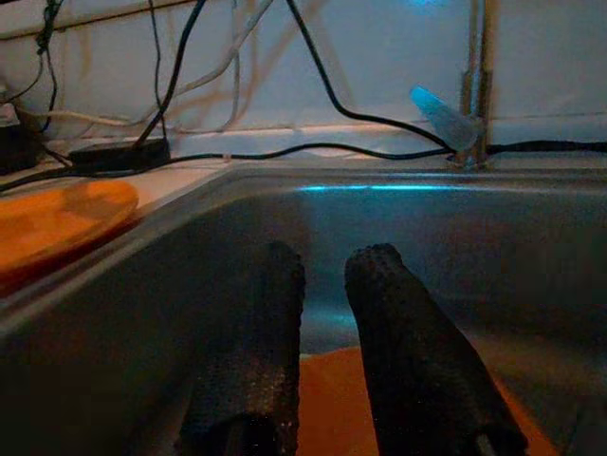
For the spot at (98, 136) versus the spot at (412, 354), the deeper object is the spot at (98, 136).
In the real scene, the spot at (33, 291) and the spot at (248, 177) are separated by 24 centimeters, point to point.
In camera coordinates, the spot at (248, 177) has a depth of 42 centimeters.
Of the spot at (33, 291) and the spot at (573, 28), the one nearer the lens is the spot at (33, 291).
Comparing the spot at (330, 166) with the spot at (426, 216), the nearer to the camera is the spot at (426, 216).
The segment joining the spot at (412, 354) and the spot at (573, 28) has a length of 41 centimeters.
